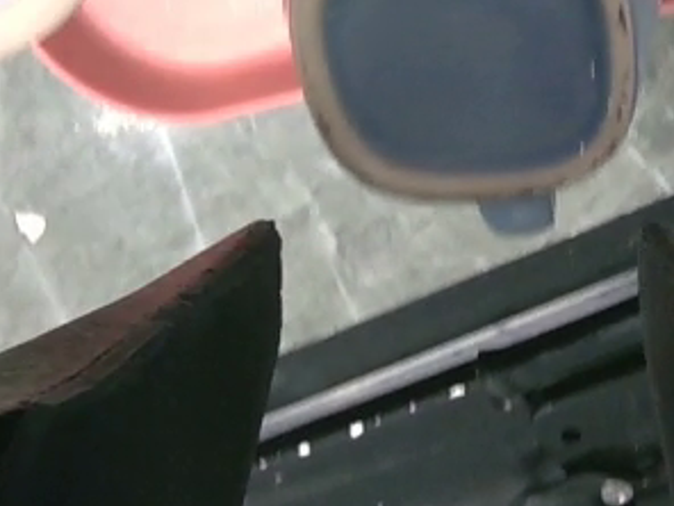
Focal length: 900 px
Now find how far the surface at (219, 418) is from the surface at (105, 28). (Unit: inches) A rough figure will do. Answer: 5 inches
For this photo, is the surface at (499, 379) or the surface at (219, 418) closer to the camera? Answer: the surface at (219, 418)
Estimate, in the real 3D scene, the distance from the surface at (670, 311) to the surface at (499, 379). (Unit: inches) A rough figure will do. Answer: 6 inches
